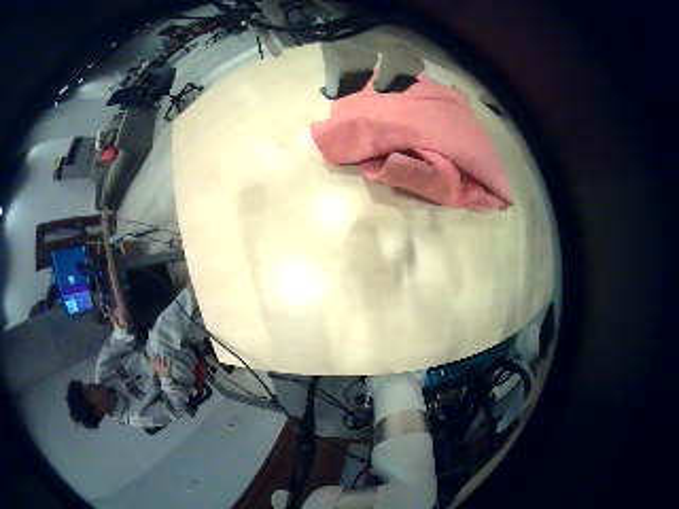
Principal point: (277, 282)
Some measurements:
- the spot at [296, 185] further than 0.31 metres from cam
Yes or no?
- No
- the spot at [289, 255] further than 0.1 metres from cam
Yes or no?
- Yes
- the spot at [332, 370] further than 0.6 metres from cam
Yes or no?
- No
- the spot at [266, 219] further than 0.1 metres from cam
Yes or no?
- Yes
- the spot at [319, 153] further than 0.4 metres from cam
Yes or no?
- No
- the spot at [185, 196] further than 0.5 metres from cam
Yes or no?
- No
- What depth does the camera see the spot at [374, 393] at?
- Estimated at 0.243 metres.
